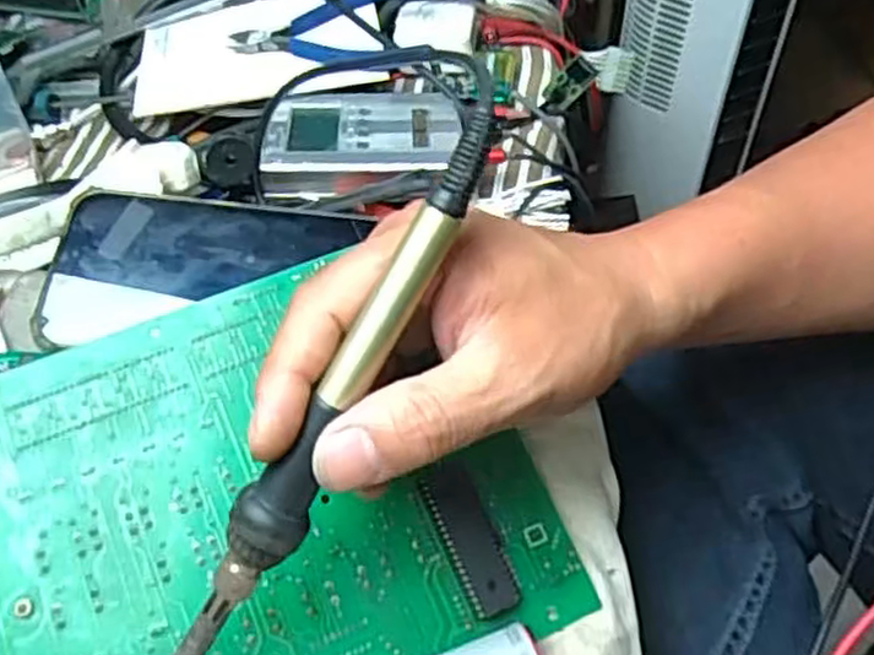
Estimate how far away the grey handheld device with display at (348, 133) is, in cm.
45.6
